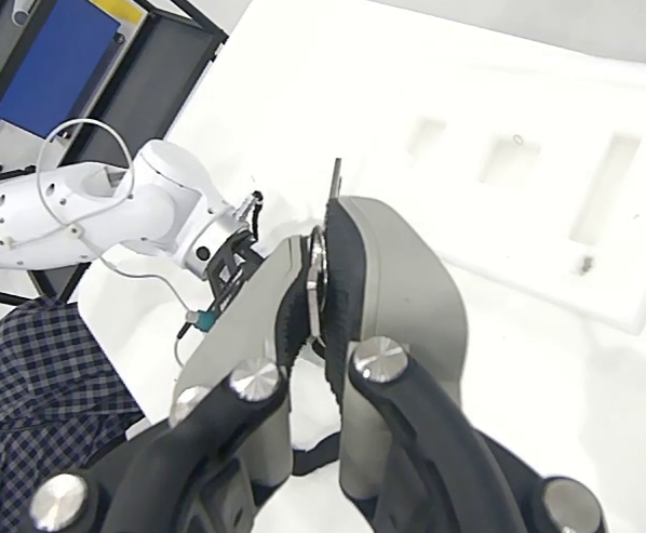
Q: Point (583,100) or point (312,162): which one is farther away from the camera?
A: point (312,162)
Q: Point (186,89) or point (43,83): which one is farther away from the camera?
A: point (43,83)
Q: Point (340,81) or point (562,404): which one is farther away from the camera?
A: point (340,81)
